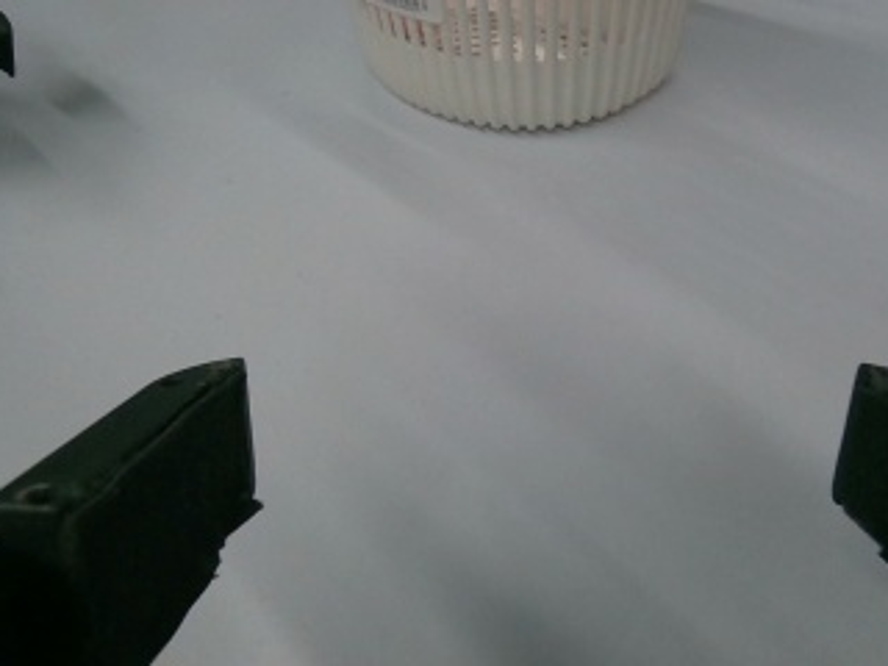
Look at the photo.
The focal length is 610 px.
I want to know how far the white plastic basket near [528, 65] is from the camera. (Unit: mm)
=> 217
